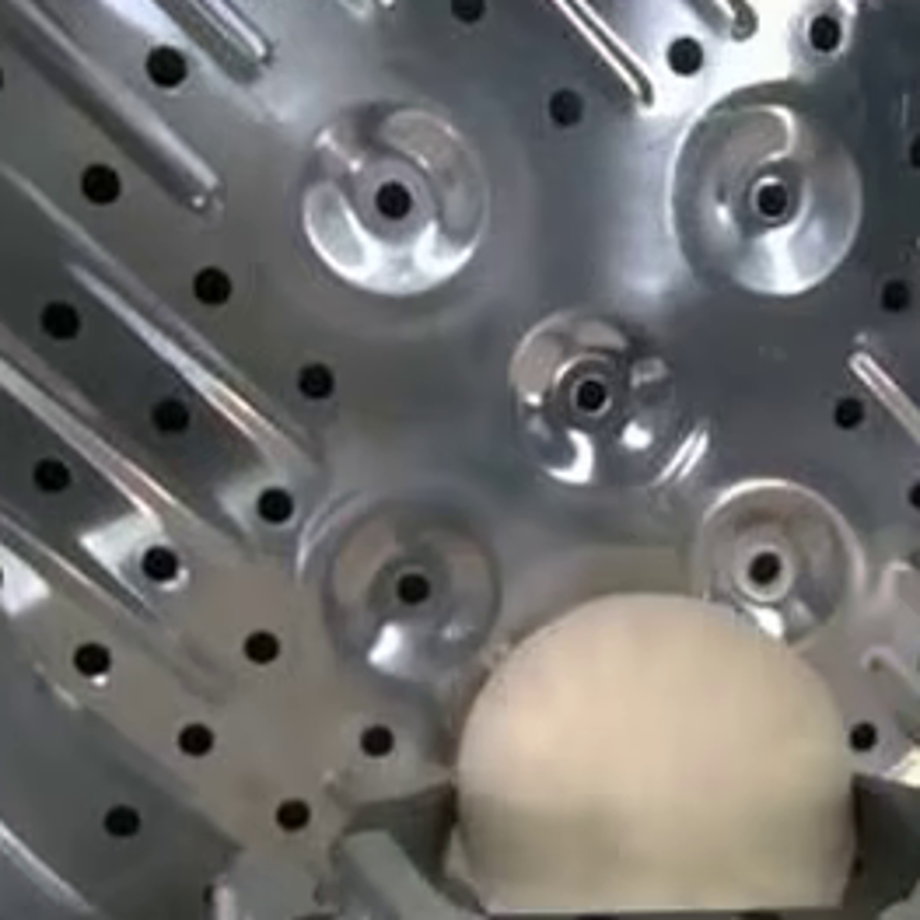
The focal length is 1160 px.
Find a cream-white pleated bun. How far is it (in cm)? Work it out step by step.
Position in the image: (655, 771)
Endpoints: (460, 753), (844, 753)
Apparent size = 844 - 460 = 384 px
Real size: about 7.8 cm
Distance = focal length * real size / apparent size = 1160 * 7.8 / 384 = 23.6 cm
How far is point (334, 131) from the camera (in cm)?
20.7
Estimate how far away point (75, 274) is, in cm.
20.3
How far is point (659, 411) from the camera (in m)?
0.228
